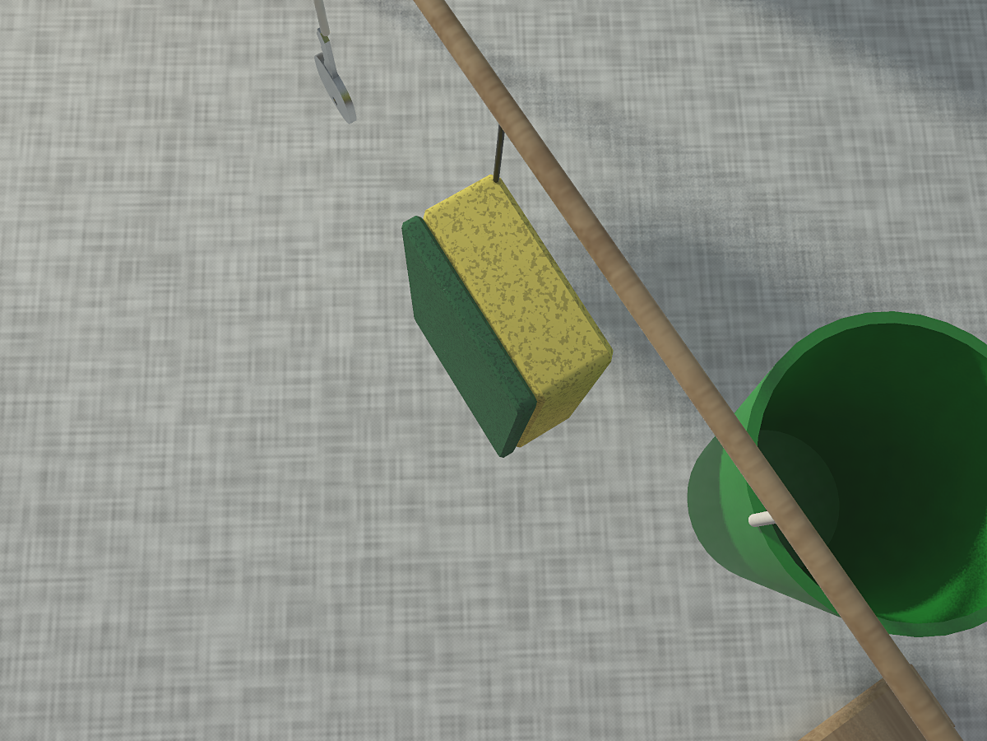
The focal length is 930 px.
how far past the cup located at (866, 471) is the key located at (333, 80), depth-wise
Answer in centimeters. Return JSON.
=> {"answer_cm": 7.3}
Where along the depth axis is the sponge located at (501, 314), counting from the camera? Answer in centimeters. Return JSON.
=> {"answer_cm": 24.3}
The spot at pixel (827, 400) and the spot at pixel (962, 167): which is further from the camera? Return JSON.
=> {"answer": "spot at pixel (962, 167)"}
Calculate the distance from the cup located at (866, 471) to the spot at pixel (935, 734). Answer in centimeters. Return JSON.
=> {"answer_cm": 12.3}
Length of the straight line joining the sponge located at (501, 314) and the key located at (333, 80)? Answer in centimeters. Return JSON.
=> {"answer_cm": 17.5}
Could you check which is nearer to the camera, the spot at pixel (794, 608) or the spot at pixel (935, 734)? Return JSON.
=> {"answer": "spot at pixel (935, 734)"}
the spot at pixel (409, 468) further from lens than the spot at pixel (930, 559)
Return JSON.
=> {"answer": true}
distance camera the spot at pixel (106, 411)
Answer in centimeters. Return JSON.
=> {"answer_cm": 41.5}
